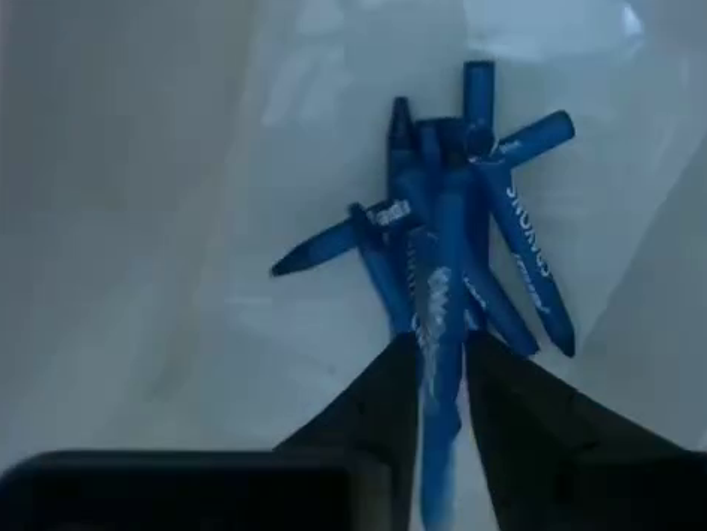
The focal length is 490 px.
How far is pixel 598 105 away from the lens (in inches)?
5.07

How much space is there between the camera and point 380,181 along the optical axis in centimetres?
14.3

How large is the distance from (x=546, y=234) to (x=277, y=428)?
0.12 meters

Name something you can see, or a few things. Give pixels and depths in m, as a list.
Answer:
- dark blue pen (434, 332): 0.115 m

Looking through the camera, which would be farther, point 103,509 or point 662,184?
point 662,184

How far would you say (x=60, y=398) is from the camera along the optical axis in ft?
0.59

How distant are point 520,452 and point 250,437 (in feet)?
0.43

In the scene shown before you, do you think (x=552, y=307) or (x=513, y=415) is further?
(x=552, y=307)

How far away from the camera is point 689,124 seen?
12.9cm

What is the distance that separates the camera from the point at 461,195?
0.12m

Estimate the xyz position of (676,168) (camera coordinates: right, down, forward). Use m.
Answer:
(0.095, -0.029, 0.133)

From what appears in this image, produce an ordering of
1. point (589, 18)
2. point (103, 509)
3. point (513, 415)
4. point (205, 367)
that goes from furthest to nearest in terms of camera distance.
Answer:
point (205, 367)
point (589, 18)
point (513, 415)
point (103, 509)

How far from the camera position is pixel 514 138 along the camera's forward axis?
0.12 meters

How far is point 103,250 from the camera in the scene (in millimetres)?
158

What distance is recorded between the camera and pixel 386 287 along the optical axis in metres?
0.13

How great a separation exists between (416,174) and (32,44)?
0.363ft

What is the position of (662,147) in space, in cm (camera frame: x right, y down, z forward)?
(8.9, -3.4, 13.1)

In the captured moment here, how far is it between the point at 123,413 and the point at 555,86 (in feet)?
0.59
